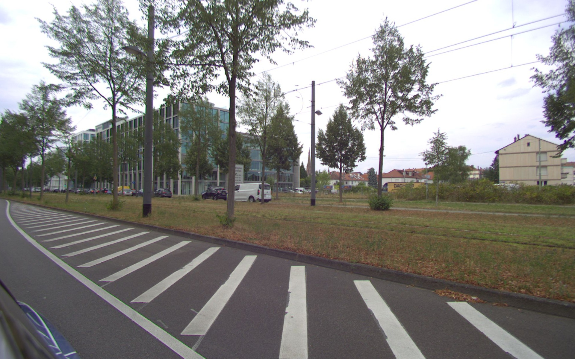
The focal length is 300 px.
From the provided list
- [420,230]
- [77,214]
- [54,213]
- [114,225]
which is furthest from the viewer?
[54,213]

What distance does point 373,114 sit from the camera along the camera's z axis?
2008 centimetres

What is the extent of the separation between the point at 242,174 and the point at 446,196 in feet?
85.5

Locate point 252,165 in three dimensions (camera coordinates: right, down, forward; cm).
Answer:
(-469, -190, 4542)

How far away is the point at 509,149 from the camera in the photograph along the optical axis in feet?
207

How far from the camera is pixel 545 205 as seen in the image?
2519cm

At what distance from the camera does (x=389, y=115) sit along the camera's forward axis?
1952cm

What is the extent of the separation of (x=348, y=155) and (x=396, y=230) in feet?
80.8

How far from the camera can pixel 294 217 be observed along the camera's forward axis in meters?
12.9

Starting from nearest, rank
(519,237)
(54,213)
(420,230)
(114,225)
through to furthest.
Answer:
(519,237), (420,230), (114,225), (54,213)

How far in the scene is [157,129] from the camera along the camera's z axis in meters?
36.5

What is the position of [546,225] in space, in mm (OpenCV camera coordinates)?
(9227, 1592, 10466)

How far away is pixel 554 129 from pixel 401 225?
2094cm

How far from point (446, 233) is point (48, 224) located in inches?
570

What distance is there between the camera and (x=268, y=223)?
10.9 meters

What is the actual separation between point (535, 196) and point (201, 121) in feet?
111

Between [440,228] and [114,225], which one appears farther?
[114,225]

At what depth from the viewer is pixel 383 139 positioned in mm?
18028

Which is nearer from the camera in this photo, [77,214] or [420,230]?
[420,230]

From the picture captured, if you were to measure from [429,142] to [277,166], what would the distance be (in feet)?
58.1

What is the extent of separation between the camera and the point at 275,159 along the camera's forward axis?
1553 inches

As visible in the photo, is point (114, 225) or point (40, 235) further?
point (114, 225)

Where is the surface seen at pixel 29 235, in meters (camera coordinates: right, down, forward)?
(-7.82, 1.71, 9.23)
